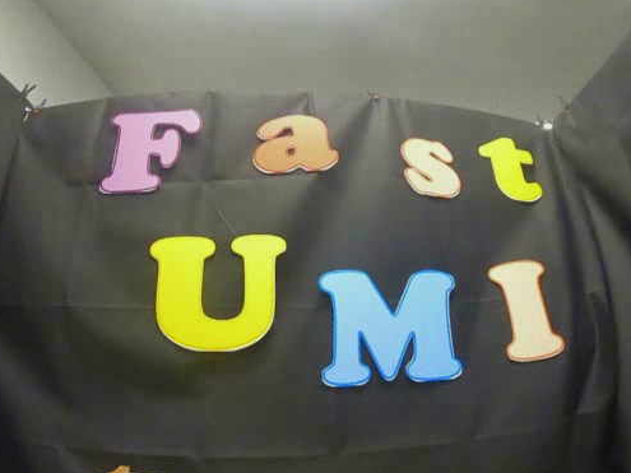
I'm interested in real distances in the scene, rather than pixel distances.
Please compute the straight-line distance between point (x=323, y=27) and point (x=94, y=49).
Around 127.4 cm.

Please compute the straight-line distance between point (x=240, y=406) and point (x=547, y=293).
Around 84.1 cm.

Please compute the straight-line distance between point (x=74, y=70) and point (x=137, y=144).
Around 139.8 cm.

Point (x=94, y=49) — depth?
Around 198.5 cm.

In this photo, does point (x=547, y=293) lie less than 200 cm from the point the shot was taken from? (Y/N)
Y.

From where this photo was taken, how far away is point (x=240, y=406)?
Around 76.3 cm.

